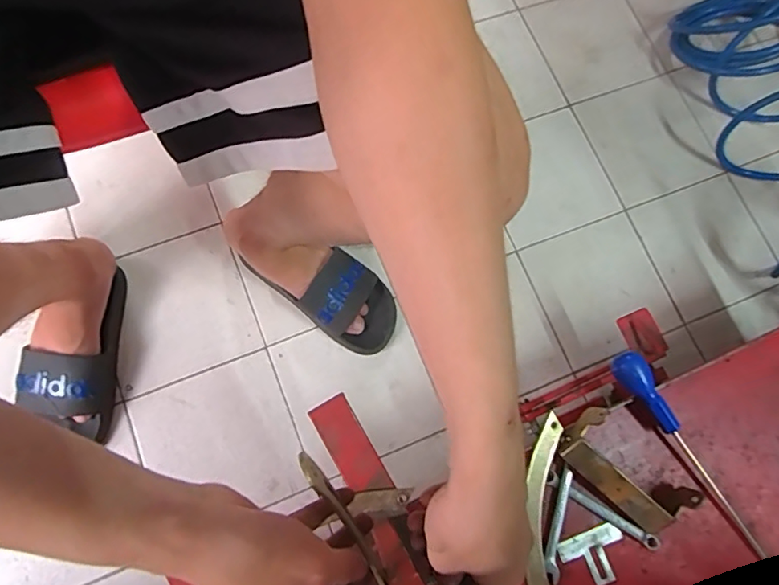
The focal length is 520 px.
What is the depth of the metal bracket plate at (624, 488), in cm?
52.9
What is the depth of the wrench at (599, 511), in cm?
53.5
